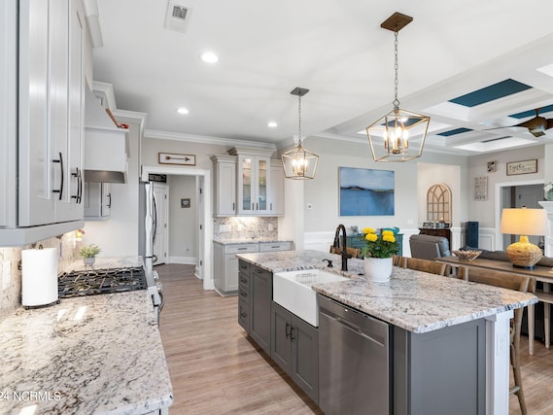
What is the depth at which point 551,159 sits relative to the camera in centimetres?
600

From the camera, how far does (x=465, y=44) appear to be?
95.8 inches

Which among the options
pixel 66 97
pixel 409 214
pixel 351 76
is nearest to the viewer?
pixel 66 97

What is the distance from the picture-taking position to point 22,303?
171cm

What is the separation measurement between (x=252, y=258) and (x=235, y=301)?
1893mm

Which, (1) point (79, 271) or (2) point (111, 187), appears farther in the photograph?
(2) point (111, 187)

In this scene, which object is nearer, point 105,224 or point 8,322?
point 8,322

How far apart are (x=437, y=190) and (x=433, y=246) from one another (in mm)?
4802

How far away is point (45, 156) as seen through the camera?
3.05ft

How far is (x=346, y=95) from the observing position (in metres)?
3.58

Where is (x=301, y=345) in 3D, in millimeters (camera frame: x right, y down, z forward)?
(187, 1007, 2297)

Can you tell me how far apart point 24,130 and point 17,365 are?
833 mm

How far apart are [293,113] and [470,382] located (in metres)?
3.48

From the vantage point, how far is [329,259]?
3.14 m

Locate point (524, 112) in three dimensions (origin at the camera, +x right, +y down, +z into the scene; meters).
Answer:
(3.88, -1.49, 4.82)

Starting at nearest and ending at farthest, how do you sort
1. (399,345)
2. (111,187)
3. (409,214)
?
(399,345) < (111,187) < (409,214)

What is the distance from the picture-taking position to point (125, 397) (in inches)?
35.5

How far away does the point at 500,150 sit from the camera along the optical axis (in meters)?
7.16

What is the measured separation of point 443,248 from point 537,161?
157 inches

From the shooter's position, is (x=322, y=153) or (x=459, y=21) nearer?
(x=459, y=21)

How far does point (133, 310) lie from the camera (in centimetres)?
171

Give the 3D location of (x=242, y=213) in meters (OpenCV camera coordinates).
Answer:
(-0.59, 0.10, 5.55)

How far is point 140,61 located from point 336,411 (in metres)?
3.11
